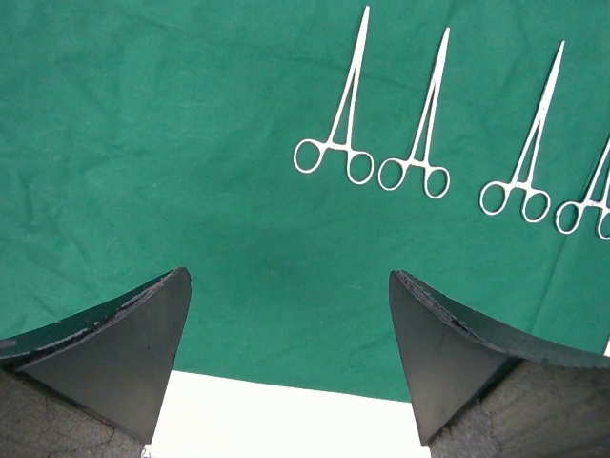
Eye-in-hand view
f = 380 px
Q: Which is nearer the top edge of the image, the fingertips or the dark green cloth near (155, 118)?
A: the dark green cloth near (155, 118)
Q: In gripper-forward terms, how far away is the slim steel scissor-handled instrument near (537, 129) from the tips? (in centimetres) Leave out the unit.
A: 20.6
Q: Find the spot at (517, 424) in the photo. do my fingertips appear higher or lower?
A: higher
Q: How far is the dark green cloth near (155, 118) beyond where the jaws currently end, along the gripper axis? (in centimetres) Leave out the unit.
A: 17.7
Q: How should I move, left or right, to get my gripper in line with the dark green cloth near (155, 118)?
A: left
